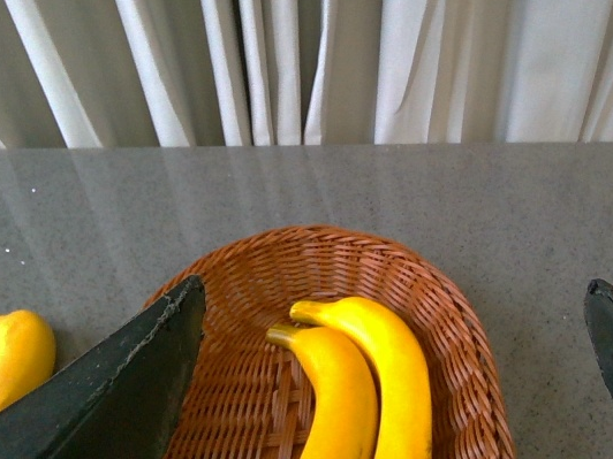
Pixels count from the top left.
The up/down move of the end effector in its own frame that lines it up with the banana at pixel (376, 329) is 17 centimetres down.
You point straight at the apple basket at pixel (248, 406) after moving 8 centimetres left and 21 centimetres down.
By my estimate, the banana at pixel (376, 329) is 32 centimetres from the camera.
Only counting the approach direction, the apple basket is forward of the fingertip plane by 12 centimetres.
